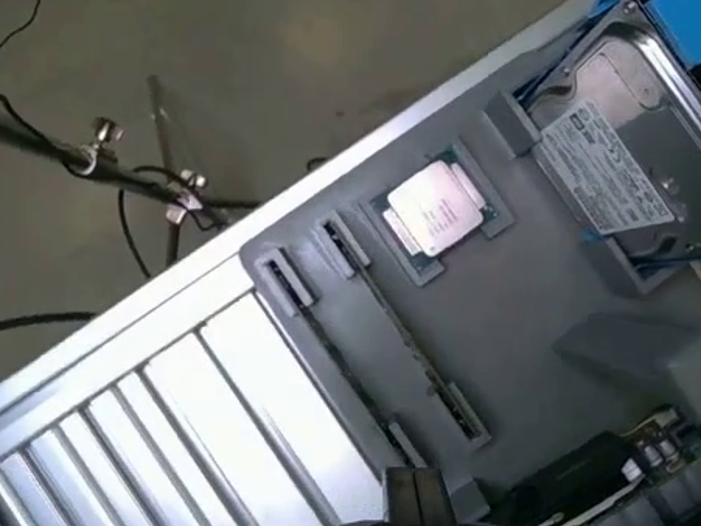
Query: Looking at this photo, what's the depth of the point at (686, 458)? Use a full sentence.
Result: The point at (686, 458) sits 25cm from the camera.
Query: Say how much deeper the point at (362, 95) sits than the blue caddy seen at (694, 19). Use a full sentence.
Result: The distance from the camera to the point at (362, 95) exceeds that to the blue caddy seen at (694, 19) by 104cm.
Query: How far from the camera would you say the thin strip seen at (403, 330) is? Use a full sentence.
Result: The thin strip seen at (403, 330) appears at a camera distance of 32cm.
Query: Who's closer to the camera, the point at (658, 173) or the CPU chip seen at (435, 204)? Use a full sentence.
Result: Between the point at (658, 173) and the CPU chip seen at (435, 204), the one more in the foreground is the point at (658, 173).
